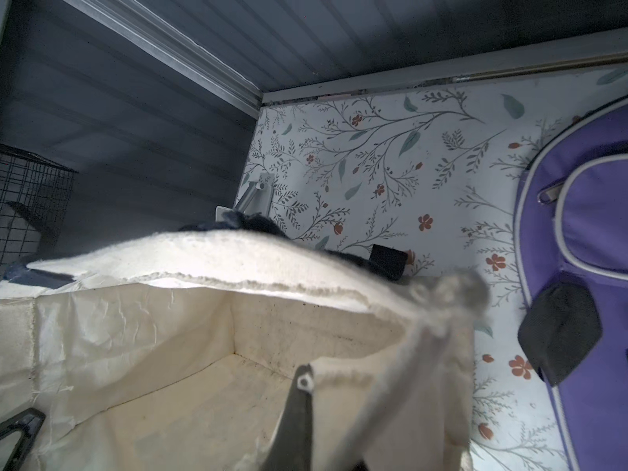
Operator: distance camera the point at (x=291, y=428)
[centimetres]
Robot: I'd say 6.7 centimetres.
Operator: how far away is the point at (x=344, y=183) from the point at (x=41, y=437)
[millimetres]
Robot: I get 378 millimetres.
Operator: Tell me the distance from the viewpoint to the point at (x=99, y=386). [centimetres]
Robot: 25.2 centimetres.
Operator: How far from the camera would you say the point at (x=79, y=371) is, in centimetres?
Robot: Approximately 23.9 centimetres.
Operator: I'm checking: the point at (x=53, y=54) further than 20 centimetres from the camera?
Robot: yes
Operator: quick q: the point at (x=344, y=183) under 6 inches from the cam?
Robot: no
